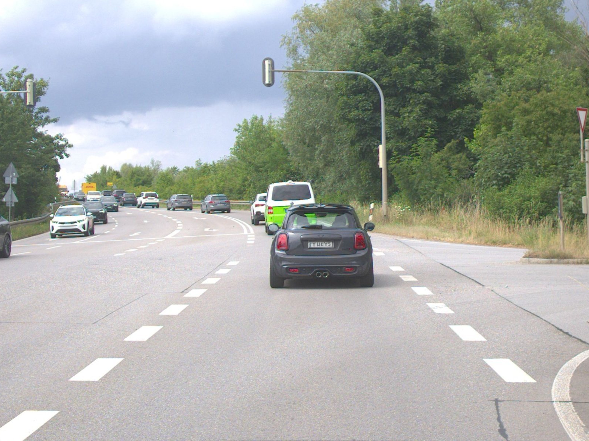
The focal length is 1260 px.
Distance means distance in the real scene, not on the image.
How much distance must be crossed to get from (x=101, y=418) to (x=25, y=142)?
68.9 m

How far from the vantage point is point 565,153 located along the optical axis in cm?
4547

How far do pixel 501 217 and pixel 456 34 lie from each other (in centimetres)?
2090

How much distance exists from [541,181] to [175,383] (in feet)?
105

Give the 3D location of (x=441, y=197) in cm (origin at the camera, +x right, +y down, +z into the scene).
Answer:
(549, -84, 4704)

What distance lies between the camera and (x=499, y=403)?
9530mm

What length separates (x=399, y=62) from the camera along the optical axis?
193 feet

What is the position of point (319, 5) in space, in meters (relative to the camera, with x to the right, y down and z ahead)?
(1.47, -12.62, 74.41)

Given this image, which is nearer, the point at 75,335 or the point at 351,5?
the point at 75,335

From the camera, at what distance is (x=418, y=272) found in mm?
25084

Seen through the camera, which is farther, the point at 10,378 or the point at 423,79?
the point at 423,79

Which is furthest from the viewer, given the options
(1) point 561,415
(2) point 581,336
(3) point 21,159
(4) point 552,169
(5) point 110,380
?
(3) point 21,159

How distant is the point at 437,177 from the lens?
4722 cm

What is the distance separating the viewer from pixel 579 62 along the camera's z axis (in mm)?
68939

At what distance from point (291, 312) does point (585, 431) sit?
8.73m

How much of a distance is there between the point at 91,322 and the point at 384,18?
4735 centimetres

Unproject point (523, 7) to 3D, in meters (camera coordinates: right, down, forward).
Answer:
(12.79, -11.88, 70.38)

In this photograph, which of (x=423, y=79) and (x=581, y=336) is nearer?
(x=581, y=336)

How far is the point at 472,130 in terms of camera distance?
5832 centimetres

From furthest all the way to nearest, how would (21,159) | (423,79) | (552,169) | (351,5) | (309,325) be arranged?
(21,159) > (351,5) > (423,79) > (552,169) > (309,325)

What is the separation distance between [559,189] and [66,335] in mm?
26823

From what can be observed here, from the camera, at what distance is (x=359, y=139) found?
60.6m

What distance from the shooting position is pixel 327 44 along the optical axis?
66.5 m
